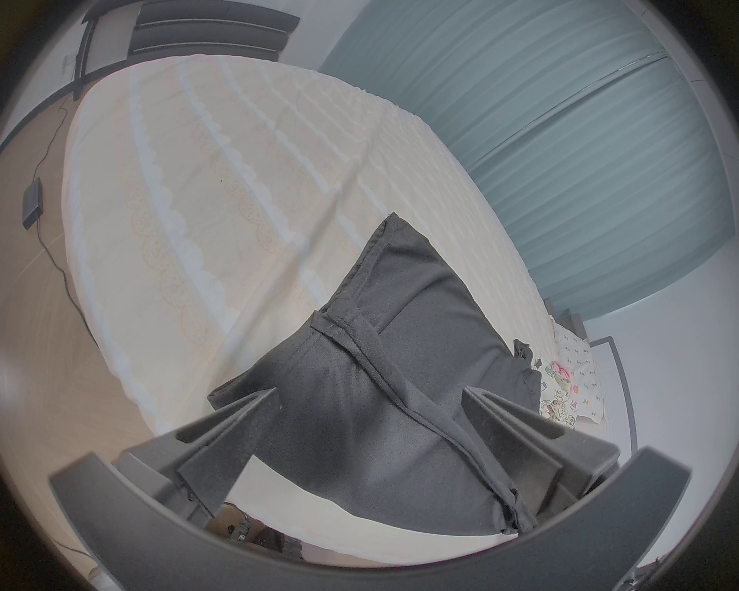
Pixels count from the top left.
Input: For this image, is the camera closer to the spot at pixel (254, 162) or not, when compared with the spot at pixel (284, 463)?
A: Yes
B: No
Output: B
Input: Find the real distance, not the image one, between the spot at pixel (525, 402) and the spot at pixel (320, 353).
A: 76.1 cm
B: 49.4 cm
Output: B
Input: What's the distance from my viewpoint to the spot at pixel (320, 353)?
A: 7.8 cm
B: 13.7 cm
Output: B
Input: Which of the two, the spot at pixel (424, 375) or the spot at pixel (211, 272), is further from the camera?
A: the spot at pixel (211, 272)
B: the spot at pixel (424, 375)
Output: B
